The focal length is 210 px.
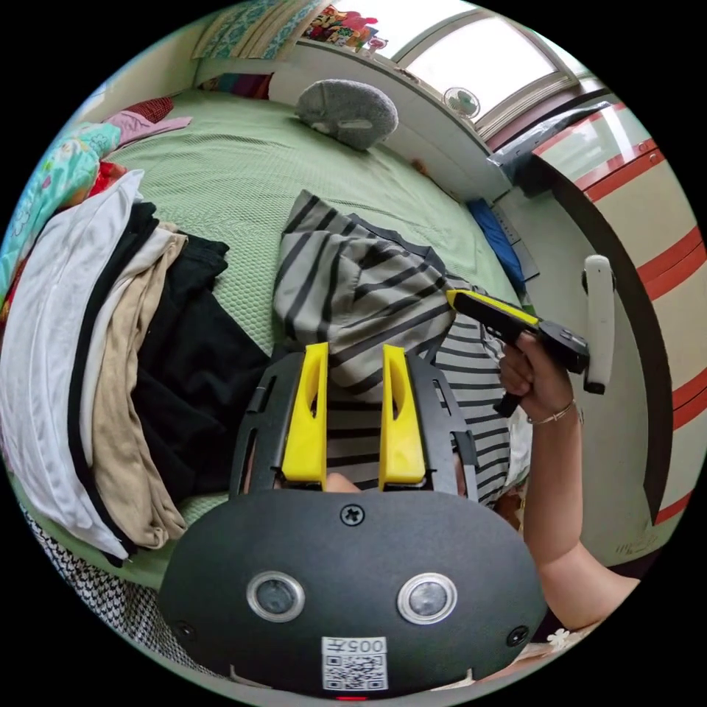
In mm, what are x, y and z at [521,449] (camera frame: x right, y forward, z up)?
(430, 399, -236)

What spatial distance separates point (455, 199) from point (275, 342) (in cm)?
146.9

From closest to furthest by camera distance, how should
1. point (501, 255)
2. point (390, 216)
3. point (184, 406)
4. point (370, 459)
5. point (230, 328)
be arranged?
point (184, 406) < point (230, 328) < point (370, 459) < point (390, 216) < point (501, 255)

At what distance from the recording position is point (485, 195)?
1.063 metres

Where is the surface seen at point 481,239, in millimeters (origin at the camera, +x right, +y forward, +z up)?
(712, 929, 670)

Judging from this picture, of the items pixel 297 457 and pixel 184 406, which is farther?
pixel 184 406

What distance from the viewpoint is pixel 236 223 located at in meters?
0.233

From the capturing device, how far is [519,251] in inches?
40.18

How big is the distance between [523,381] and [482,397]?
0.218m

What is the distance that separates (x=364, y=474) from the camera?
234mm

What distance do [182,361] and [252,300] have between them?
0.349ft

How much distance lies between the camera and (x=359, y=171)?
1.642ft

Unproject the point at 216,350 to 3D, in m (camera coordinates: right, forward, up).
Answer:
(-0.134, 0.173, 0.007)

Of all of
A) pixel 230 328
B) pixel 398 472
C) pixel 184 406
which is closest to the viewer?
pixel 398 472

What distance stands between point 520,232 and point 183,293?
1782 mm

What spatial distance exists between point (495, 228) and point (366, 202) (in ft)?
3.818

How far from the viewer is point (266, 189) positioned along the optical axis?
0.279 m

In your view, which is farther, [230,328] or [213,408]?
[230,328]

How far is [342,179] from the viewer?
0.423 m

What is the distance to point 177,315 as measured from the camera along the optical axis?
0.474ft

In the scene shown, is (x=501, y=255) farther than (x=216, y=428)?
Yes

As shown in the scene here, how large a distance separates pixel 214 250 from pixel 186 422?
7.65 inches

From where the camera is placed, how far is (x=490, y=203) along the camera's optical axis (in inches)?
44.52
